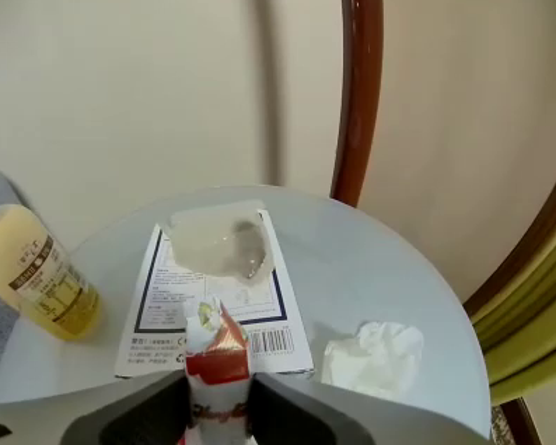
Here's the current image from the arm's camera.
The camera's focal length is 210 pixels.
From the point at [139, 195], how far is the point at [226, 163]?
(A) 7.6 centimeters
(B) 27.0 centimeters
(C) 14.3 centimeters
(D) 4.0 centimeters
B
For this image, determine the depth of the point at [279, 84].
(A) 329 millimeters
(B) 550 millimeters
B
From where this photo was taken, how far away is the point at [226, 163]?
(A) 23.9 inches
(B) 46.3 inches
A
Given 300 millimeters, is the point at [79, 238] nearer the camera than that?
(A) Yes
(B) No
B
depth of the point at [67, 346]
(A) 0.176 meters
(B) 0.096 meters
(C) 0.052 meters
B
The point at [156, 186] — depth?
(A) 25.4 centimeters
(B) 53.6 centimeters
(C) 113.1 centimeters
B
